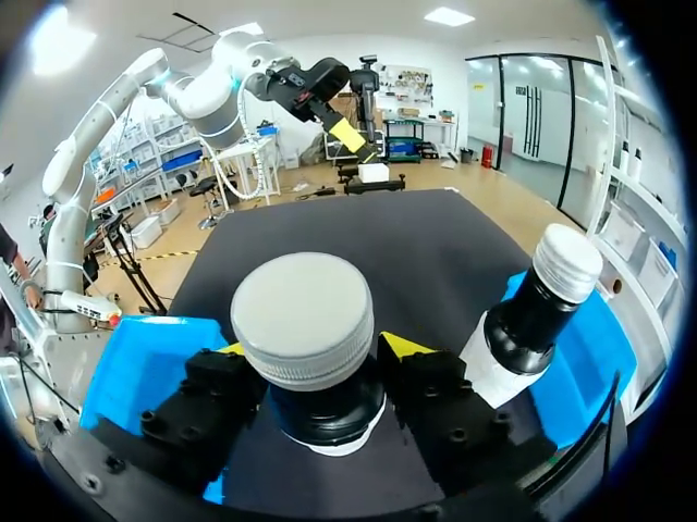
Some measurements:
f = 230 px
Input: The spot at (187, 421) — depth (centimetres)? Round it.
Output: It's 4 centimetres away.
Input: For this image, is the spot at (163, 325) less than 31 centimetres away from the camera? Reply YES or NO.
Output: YES
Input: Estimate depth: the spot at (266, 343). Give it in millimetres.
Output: Close to 61 millimetres.
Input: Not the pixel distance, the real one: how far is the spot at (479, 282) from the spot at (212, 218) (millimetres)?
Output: Roughly 2619 millimetres.
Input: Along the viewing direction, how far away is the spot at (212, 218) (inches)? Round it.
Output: It's roughly 91 inches from the lens.
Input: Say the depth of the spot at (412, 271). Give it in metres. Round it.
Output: The depth is 0.35 metres.
